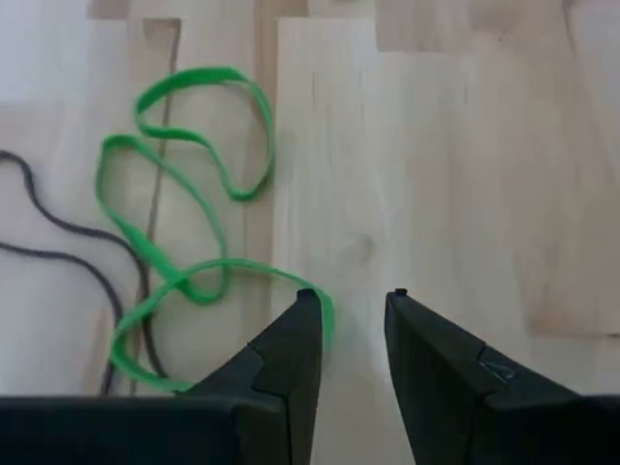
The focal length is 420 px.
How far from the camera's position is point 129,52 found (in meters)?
0.18

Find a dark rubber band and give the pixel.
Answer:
[22, 226]

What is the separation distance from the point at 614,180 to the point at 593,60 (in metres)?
0.06

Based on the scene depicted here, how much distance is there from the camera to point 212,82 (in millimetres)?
177

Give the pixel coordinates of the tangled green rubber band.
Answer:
(178,206)

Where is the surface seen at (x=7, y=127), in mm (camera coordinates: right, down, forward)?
(-122, -42, 169)

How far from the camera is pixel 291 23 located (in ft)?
0.62

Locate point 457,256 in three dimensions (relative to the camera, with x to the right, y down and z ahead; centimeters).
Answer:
(5.4, 0.9, 15.1)

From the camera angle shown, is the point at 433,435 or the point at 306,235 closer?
the point at 433,435

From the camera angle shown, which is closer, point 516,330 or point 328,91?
point 516,330

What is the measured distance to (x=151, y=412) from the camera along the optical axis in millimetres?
35

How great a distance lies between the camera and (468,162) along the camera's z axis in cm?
16.5

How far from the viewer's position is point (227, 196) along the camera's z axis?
159mm

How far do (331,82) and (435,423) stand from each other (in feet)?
0.47

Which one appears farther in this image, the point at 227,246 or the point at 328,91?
the point at 328,91

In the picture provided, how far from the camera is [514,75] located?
180 mm

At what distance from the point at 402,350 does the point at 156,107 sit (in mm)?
141

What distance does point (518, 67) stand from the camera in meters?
0.18

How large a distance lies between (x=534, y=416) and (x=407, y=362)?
0.04 m
